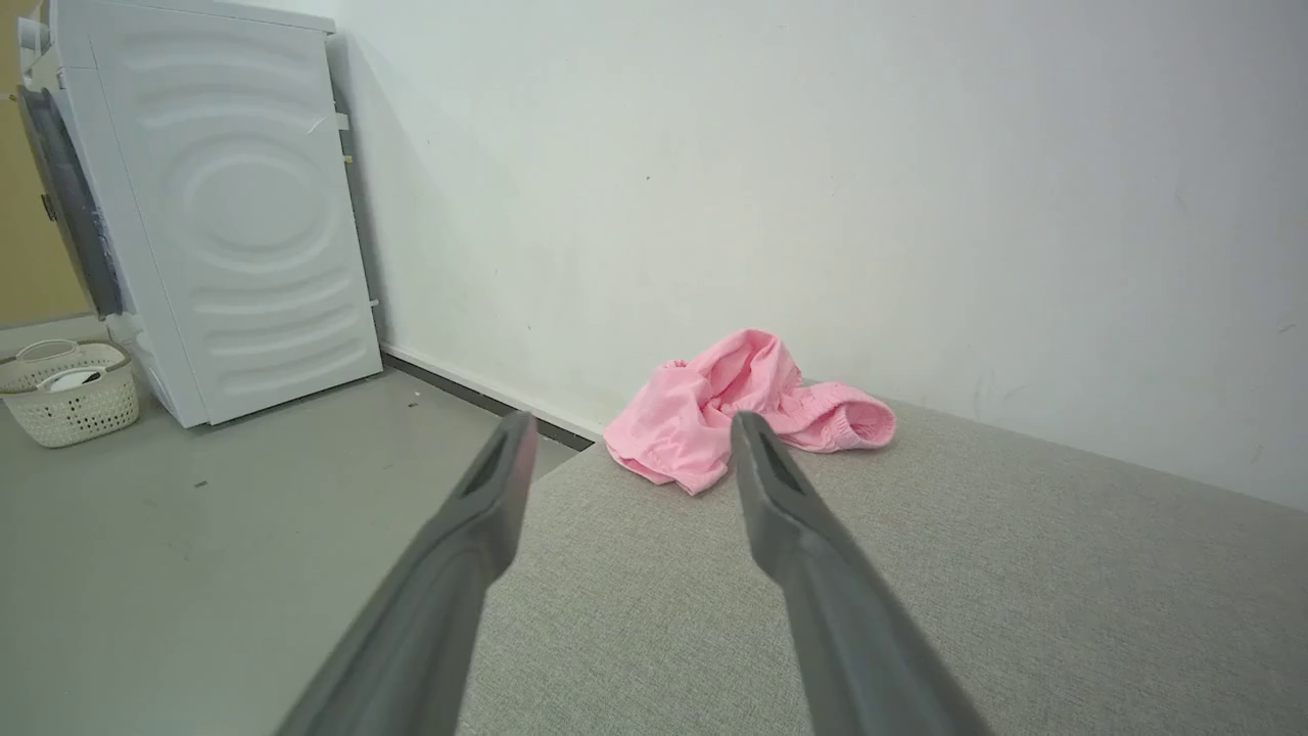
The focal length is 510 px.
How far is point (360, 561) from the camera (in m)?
0.82
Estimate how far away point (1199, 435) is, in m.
0.50
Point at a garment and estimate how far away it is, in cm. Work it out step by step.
Position in the image: (669, 432)
Edges: (605, 441), (833, 383)
Size in pixels = √((833 - 605)² + (441 - 383)²) = 235 px
Actual size ≈ 20.5 cm
Distance = focal length × actual size / size in pixels = 510 × 20.5 / 235 = 44.5 cm
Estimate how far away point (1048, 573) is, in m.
0.29
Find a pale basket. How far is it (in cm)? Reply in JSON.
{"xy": [88, 412], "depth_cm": 108.7}
